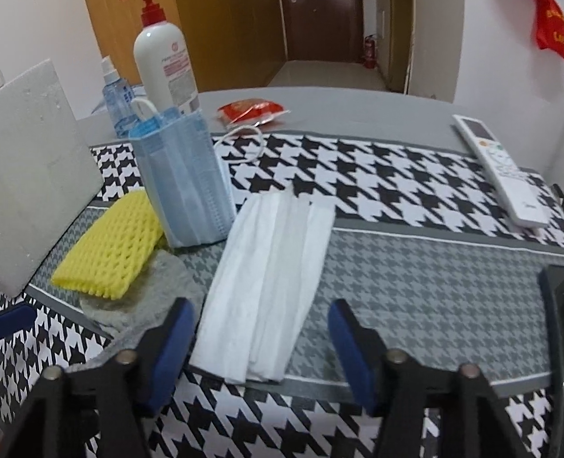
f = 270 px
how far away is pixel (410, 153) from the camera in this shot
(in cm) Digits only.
24.9
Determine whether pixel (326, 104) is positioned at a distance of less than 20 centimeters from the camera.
nope
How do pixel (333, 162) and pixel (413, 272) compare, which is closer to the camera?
pixel (413, 272)
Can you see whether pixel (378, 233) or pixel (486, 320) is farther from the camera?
pixel (378, 233)
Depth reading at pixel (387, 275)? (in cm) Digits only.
16.1
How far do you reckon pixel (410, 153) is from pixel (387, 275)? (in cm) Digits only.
15.2
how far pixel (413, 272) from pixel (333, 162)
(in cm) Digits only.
12.8
